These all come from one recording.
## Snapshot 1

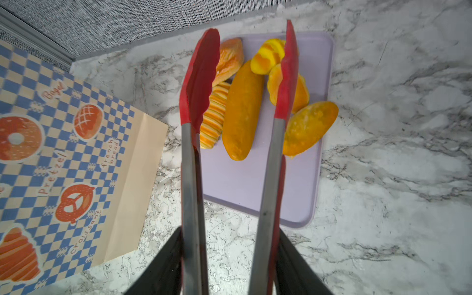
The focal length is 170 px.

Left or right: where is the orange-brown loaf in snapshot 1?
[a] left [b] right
[a] left
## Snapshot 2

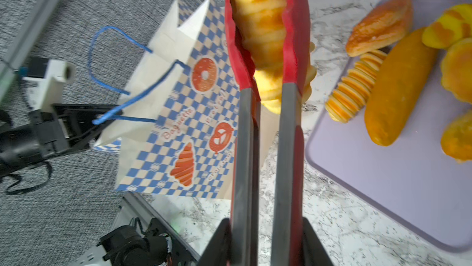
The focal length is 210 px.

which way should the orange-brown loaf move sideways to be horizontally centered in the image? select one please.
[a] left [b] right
[a] left
